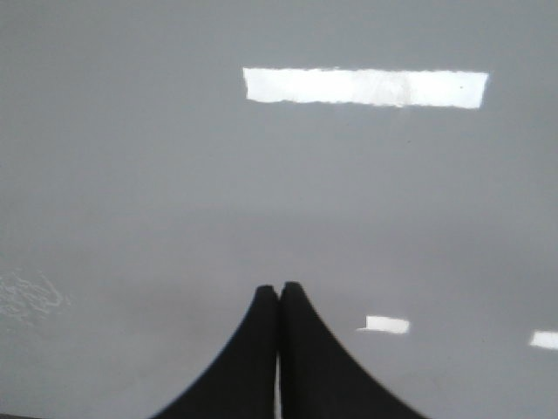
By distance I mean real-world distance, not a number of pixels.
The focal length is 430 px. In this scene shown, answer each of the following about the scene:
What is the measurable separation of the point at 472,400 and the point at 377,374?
0.215ft

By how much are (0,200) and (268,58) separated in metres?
0.24

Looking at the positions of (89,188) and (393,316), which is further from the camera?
(89,188)

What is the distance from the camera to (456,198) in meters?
0.31

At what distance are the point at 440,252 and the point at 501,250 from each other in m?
0.04

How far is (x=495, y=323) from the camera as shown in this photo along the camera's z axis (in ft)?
0.99

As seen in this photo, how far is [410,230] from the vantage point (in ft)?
1.03

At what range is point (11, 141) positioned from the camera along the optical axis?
34.2cm

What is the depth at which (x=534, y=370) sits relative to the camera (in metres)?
0.30

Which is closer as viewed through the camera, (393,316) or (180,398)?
(180,398)

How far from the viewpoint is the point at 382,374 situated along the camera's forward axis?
303 mm

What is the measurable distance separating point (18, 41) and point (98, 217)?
16.0cm

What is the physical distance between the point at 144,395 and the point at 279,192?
0.18 metres

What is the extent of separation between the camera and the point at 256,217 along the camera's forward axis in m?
0.32

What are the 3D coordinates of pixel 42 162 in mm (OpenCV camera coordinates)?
(-189, -30, 339)

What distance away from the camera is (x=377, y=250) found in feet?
1.03

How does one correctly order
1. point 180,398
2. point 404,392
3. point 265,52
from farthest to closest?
point 265,52 > point 404,392 > point 180,398

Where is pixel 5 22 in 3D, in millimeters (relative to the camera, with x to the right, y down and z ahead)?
(-227, -146, 352)

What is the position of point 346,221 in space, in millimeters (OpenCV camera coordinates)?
(48, 15, 316)

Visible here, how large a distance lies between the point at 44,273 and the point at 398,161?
0.924 feet

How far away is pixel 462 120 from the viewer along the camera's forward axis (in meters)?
0.32

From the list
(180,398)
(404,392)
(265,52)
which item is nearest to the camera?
(180,398)

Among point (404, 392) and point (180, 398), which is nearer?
point (180, 398)
